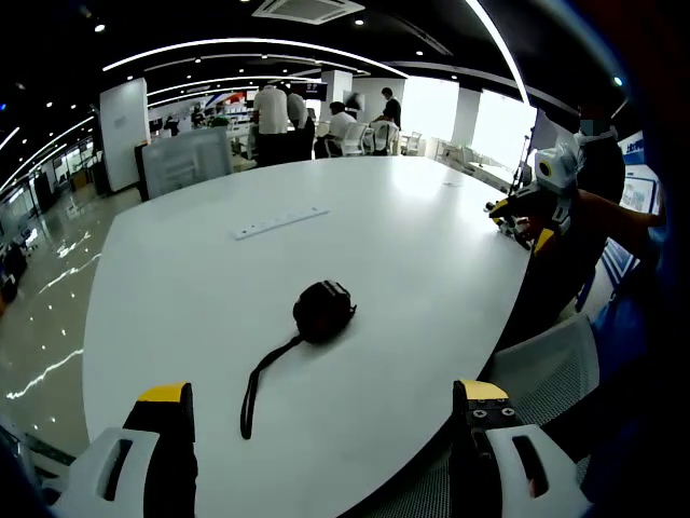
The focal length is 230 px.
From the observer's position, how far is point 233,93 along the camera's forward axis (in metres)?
4.380

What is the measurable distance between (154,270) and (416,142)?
5334mm

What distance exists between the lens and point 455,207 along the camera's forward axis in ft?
2.691

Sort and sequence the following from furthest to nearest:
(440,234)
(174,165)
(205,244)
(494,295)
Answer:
(174,165), (440,234), (205,244), (494,295)

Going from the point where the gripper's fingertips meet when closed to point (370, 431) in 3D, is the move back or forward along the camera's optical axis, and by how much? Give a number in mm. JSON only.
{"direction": "forward", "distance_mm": 123}

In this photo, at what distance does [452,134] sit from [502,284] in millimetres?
5093

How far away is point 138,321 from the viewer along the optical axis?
0.318 meters

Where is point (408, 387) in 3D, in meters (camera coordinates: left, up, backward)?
(-0.110, -0.165, -0.286)

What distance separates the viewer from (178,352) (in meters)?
0.292

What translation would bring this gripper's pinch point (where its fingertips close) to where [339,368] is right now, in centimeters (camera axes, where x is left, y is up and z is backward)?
(-0.8, -7.8, -19.2)

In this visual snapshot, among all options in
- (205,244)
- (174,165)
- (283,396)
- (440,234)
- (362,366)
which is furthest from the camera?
(174,165)

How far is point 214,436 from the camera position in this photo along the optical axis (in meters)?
0.209

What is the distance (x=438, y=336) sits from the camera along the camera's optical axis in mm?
356

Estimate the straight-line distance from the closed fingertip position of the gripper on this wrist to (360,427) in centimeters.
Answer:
19.1

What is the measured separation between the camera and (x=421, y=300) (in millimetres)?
418

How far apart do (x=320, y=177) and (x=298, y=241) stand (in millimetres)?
493

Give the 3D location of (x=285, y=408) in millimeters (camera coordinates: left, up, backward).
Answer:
(59, -176, -256)

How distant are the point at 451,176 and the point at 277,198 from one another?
1.150m

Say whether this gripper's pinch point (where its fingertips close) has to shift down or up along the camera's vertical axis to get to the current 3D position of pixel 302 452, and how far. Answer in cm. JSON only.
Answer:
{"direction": "down", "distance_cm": 15.8}

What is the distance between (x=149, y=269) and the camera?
42.4 centimetres

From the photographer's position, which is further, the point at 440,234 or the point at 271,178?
the point at 271,178

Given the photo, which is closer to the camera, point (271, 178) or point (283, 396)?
point (283, 396)

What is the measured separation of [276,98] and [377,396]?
10.328 ft

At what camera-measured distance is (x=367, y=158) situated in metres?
1.281

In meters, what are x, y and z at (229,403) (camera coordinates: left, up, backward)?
(0.136, -0.174, -0.250)

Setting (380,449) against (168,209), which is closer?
(380,449)

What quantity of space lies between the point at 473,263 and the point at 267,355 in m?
0.541
